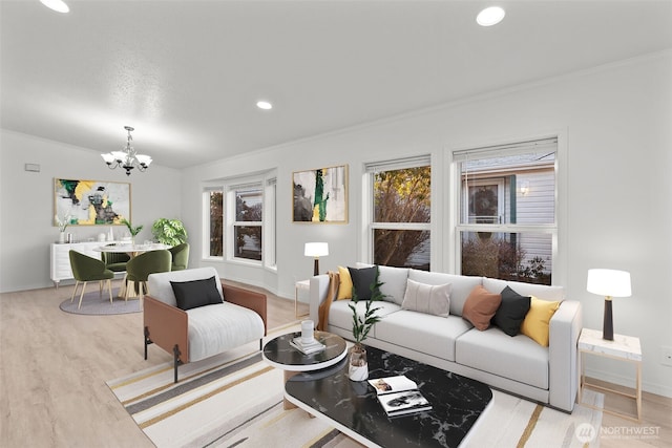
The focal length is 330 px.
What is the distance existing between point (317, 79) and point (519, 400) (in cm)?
316

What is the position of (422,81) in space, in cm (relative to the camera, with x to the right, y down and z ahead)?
(81, -134, 308)

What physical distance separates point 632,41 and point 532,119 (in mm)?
814

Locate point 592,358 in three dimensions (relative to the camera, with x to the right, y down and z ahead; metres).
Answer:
(2.14, 1.12, 2.74)

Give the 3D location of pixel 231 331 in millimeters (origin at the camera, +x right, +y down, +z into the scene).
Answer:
(-917, 940, 2885)

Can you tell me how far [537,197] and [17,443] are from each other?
426 centimetres

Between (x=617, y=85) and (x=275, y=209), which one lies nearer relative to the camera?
(x=617, y=85)

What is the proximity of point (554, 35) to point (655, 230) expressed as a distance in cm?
164

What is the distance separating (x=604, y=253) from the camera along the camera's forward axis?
8.84 feet

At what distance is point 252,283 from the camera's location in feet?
21.3

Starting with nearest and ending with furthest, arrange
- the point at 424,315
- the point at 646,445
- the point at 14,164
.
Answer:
the point at 646,445, the point at 424,315, the point at 14,164

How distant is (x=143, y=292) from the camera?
5.23 metres

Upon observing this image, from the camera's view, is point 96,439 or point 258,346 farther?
point 258,346

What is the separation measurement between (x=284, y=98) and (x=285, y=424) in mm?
3125

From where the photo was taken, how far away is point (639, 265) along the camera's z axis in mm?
2541

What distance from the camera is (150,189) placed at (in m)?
7.37

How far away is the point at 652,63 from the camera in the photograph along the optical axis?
8.09ft

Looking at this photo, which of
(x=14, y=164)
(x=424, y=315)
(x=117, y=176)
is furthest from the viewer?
(x=117, y=176)

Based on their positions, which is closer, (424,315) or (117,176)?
(424,315)

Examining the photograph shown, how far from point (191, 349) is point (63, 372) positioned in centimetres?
121

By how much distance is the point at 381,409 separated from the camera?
1.72 metres

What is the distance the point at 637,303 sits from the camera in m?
2.56

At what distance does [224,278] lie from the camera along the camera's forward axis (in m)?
7.13
